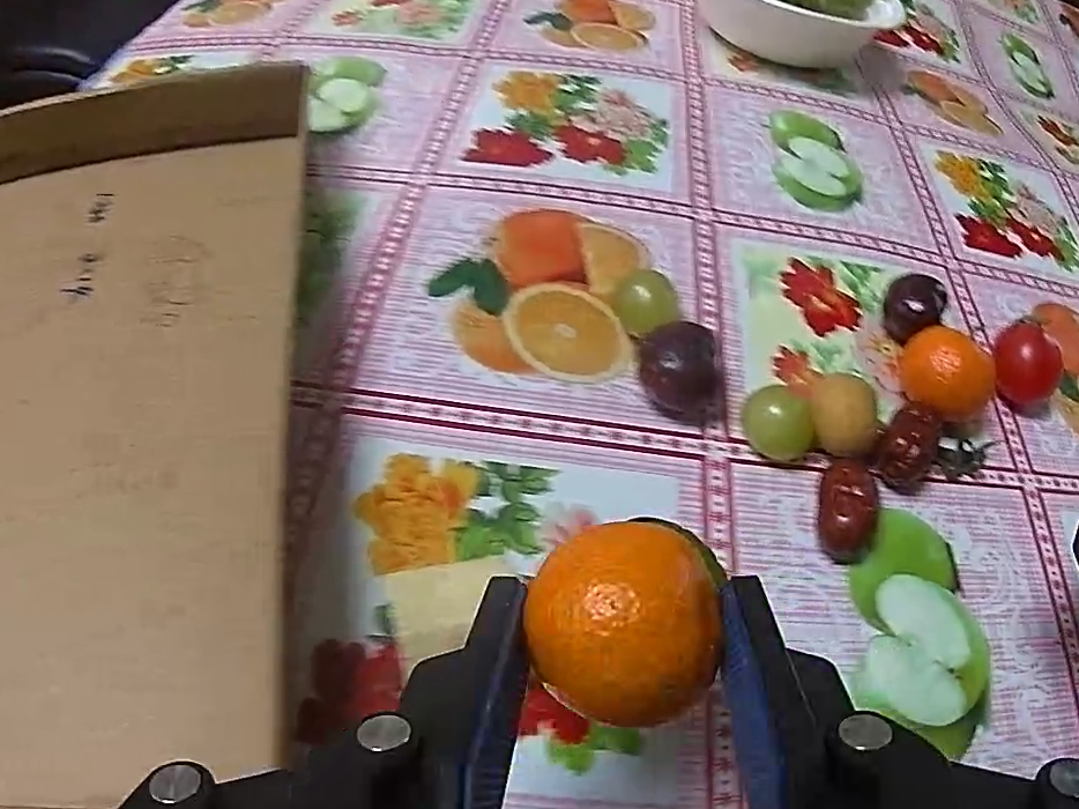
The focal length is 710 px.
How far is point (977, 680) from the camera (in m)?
0.19
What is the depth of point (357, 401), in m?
0.22
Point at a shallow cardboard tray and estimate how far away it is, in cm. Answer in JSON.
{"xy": [46, 443], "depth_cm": 17.6}
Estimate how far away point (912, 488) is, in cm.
22.9
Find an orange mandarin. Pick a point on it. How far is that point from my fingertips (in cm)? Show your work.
Where the fingertips would meet: at (621, 599), depth ~ 13.1 cm
Orange mandarin: at (624, 624), depth ~ 10.1 cm
Forward = object depth - fingertip depth = 10.1 - 13.1 = -3.0 cm
Right of the fingertips ~ 0.0 cm
Down from the fingertips ~ -0.4 cm
Total distance = sqrt(forward**2 + right**2 + down**2) = sqrt((-3.0)**2 + 0.0**2 + (-0.4)**2) = 3.0 cm
